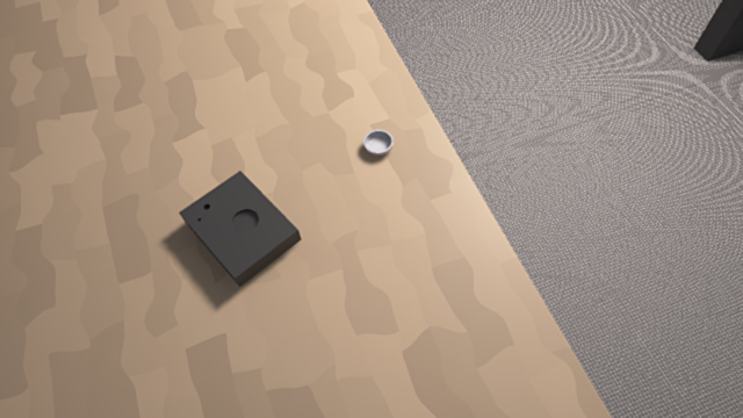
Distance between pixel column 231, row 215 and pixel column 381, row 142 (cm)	29 cm
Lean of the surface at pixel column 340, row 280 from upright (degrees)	90°
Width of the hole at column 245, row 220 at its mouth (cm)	4 cm
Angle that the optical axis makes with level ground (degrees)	58°
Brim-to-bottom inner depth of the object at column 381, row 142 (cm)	1 cm
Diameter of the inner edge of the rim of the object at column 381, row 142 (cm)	5 cm
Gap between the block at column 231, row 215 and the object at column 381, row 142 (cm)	19 cm
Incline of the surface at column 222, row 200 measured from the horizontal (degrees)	0°
